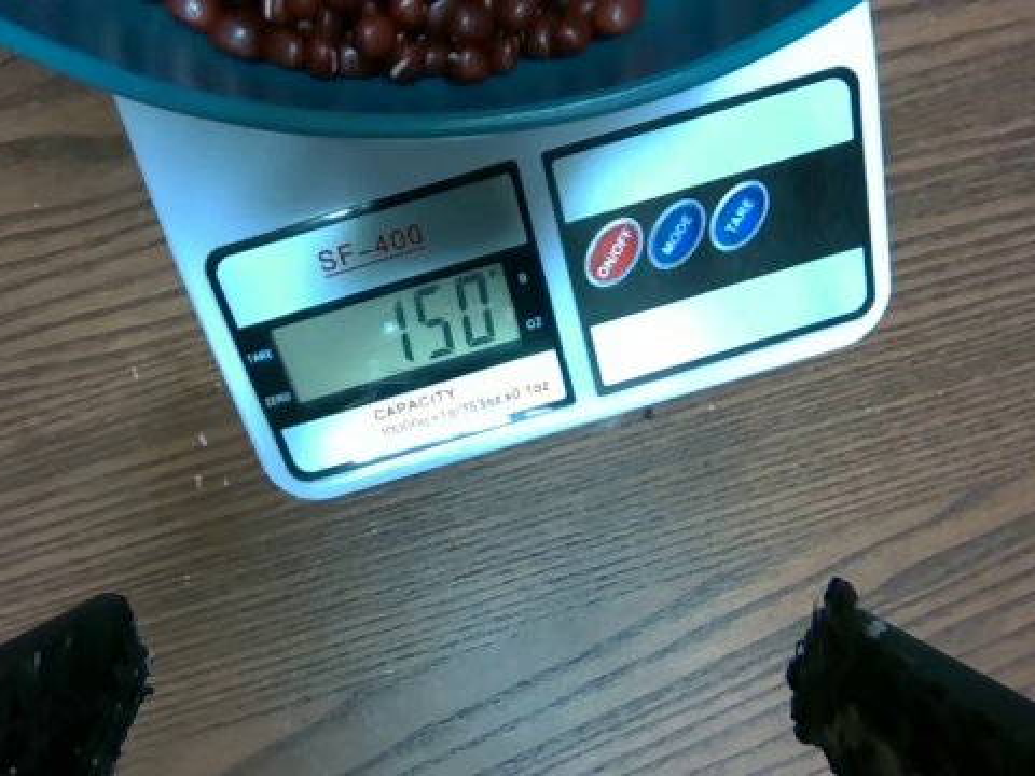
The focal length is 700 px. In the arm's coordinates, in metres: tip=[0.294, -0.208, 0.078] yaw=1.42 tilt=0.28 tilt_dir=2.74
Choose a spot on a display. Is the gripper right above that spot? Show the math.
Display: at (436, 322)
Going straight down, the gripper lands at: (460, 472)
Offset right in the image ≈ -0.006 m
Offset up in the image ≈ 0.038 m
Image right, in the arm's axes = (cos(yaw), sin(yaw)) = (cos(1.42), sin(1.42)) = (0.150, 0.989)
Image up, in the arm's axes = (-sin(yaw), cos(yaw)) = (-0.989, 0.150)
Move = offset right × image right + offset up × image up = -0.006 × (0.150, 0.989) + 0.038 × (-0.989, 0.150) = (-0.038, 0.000) m
Goal = tip + move = (0.294, -0.208) + (-0.038, 0.000) = (0.256, -0.208) m
Distance to move = √((-0.038)² + 0.000²) = 0.038 m
Lined up (within 0.02 m)? 0.038 ≥ 0.02, so no
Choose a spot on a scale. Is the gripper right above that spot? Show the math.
Scale: at (471, 289)
Going straight down, the gripper lands at: (460, 472)
Offset right in the image ≈ 0.002 m
Offset up in the image ≈ 0.045 m
Image right, in the arm's axes = (cos(yaw), sin(yaw)) = (cos(1.42), sin(1.42)) = (0.150, 0.989)
Image up, in the arm's axes = (-sin(yaw), cos(yaw)) = (-0.989, 0.150)
Move = offset right × image right + offset up × image up = 0.002 × (0.150, 0.989) + 0.045 × (-0.989, 0.150) = (-0.044, 0.009) m
Goal = tip + move = (0.294, -0.208) + (-0.044, 0.009) = (0.250, -0.199) m
Distance to move = √((-0.044)² + 0.009²) = 0.045 m
Lined up (within 0.02 m)? 0.045 ≥ 0.02, so no
